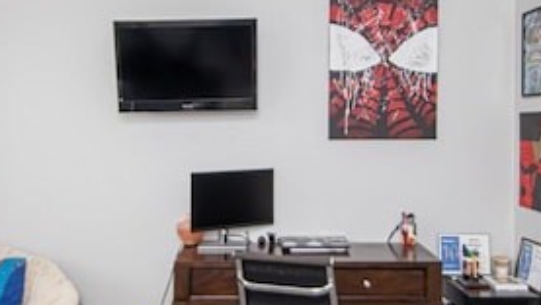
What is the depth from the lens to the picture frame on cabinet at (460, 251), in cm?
319.5
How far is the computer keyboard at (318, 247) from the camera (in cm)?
306.1
